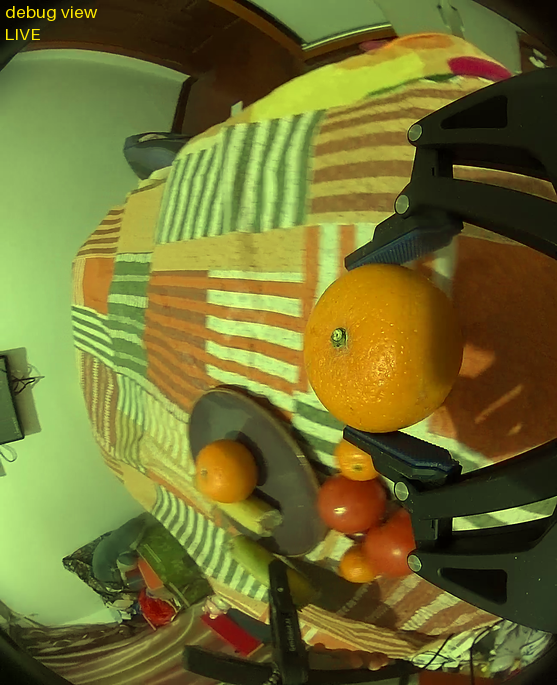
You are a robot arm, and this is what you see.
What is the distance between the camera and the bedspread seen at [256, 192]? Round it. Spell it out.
Nineteen centimetres.
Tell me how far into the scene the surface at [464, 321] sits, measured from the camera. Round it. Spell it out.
Twelve centimetres.
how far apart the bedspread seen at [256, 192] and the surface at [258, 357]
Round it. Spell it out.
Fourteen centimetres.
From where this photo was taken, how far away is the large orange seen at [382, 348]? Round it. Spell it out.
Eight centimetres.
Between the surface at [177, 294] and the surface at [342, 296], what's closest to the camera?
The surface at [342, 296].
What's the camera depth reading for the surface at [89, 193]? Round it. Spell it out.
Eighty-nine centimetres.
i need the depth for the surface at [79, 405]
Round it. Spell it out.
One hundred one centimetres.
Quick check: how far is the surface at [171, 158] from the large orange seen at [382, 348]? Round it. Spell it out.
One hundred thirty-seven centimetres.
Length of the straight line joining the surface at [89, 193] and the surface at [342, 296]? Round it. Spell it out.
One hundred forty-nine centimetres.
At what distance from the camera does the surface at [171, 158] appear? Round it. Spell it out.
Ninety-three centimetres.
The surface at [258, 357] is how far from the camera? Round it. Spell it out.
Twenty-one centimetres.
